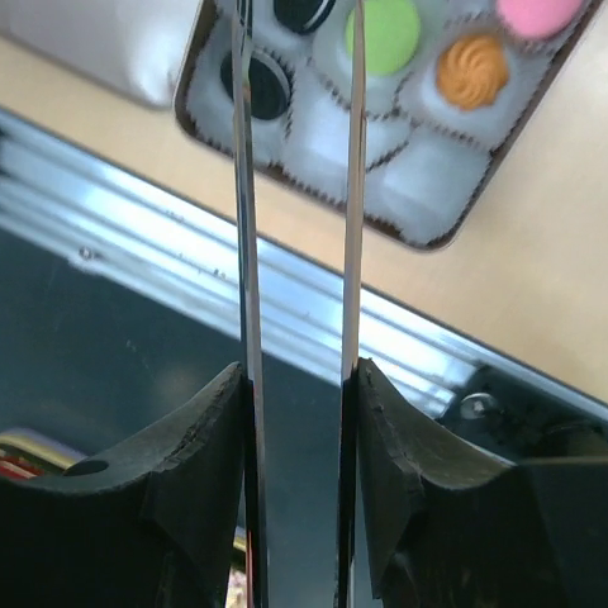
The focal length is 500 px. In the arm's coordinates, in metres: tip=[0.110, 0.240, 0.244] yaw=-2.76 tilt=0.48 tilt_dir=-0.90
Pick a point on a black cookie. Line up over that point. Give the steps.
Black cookie: at (302, 18)
Going straight down, the gripper lands at: (359, 206)
Gap right in the picture ≈ -0.031 m
Gap up in the picture ≈ 0.113 m
Picture right, in the arm's axes = (cos(yaw), sin(yaw)) = (cos(-2.76), sin(-2.76)) = (-0.928, -0.372)
Picture up, in the arm's axes = (-sin(yaw), cos(yaw)) = (0.372, -0.928)
Move = gap right · picture right + gap up · picture up = -0.031 · (-0.928, -0.372) + 0.113 · (0.372, -0.928) = (0.071, -0.093) m
New position = tip + move = (0.110, 0.240) + (0.071, -0.093) = (0.181, 0.147) m
Length of the move = √(0.071² + (-0.093)²) = 0.117 m
Already lined up (within 0.02 m)? 0.117 ≥ 0.02, so no
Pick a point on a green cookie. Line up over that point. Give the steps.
Green cookie: at (392, 19)
Going straight down, the gripper lands at: (359, 206)
Gap right in the picture ≈ 0.017 m
Gap up in the picture ≈ 0.113 m
Picture right, in the arm's axes = (cos(yaw), sin(yaw)) = (cos(-2.76), sin(-2.76)) = (-0.928, -0.372)
Picture up, in the arm's axes = (-sin(yaw), cos(yaw)) = (0.372, -0.928)
Move = gap right · picture right + gap up · picture up = 0.017 · (-0.928, -0.372) + 0.113 · (0.372, -0.928) = (0.026, -0.111) m
New position = tip + move = (0.110, 0.240) + (0.026, -0.111) = (0.136, 0.129) m
Length of the move = √(0.026² + (-0.111)²) = 0.114 m
Already lined up (within 0.02 m)? 0.114 ≥ 0.02, so no
